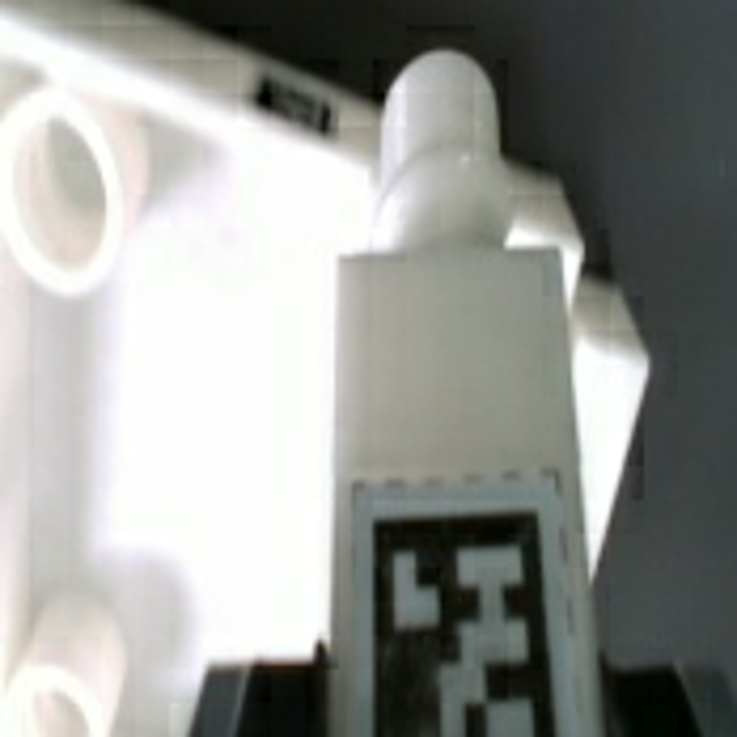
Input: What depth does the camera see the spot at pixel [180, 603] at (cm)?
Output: About 25.1cm from the camera.
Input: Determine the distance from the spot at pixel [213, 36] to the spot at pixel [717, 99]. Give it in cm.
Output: About 15.1cm, straight-line.
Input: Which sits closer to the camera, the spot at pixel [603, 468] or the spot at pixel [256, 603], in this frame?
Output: The spot at pixel [603, 468], I think.
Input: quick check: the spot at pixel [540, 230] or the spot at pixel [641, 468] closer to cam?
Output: The spot at pixel [540, 230] is nearer the lens.
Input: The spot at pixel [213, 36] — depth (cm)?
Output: It's about 19.8cm away.
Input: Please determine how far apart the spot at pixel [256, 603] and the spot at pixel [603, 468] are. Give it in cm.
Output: They're about 12.8cm apart.
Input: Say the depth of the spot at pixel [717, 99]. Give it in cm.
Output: 19.8cm from the camera.
